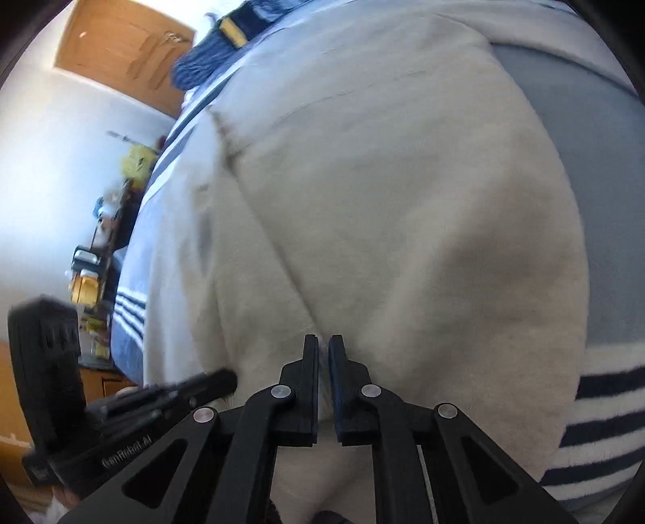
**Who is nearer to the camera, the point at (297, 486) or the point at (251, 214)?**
The point at (297, 486).

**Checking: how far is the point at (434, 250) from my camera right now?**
3.8 inches.

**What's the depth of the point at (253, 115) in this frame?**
9.0 inches.

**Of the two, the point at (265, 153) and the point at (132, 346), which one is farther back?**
The point at (132, 346).

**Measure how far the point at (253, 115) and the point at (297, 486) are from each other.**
13.1 inches.

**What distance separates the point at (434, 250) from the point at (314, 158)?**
4.0 inches.

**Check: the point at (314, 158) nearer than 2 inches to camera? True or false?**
False.

